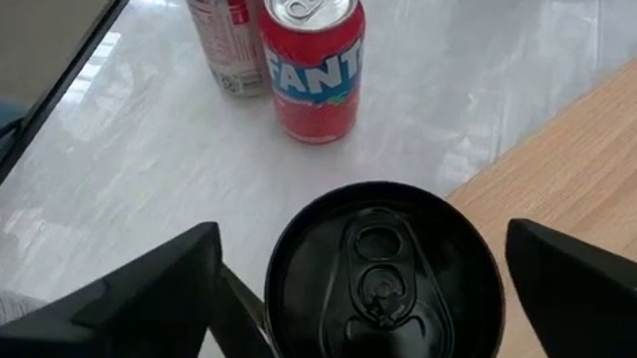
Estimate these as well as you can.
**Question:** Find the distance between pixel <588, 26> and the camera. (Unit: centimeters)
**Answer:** 39.4 centimeters

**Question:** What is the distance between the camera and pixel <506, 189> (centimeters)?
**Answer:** 27.7 centimeters

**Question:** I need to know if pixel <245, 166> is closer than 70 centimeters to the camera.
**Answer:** yes

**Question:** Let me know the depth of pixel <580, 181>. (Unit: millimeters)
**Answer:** 278 millimeters

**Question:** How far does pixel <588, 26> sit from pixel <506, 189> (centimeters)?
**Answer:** 22.8 centimeters

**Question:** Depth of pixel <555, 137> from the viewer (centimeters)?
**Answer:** 29.3 centimeters

